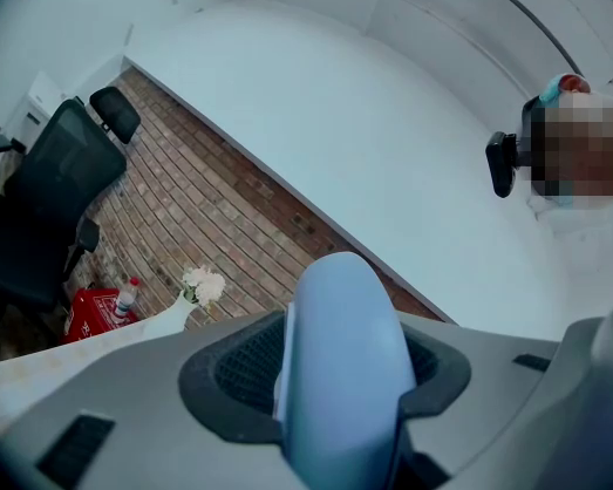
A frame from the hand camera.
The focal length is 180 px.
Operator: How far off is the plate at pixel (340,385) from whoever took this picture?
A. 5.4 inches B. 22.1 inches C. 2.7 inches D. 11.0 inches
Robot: C
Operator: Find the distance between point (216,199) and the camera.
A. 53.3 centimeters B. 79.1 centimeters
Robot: B
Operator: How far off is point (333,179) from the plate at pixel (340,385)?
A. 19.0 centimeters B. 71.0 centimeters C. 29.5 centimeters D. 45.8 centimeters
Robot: B
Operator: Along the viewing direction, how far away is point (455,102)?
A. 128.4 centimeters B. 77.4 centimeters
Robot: B
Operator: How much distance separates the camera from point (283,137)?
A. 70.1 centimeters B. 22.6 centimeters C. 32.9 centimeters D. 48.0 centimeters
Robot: A
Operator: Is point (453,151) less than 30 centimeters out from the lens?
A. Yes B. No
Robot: B
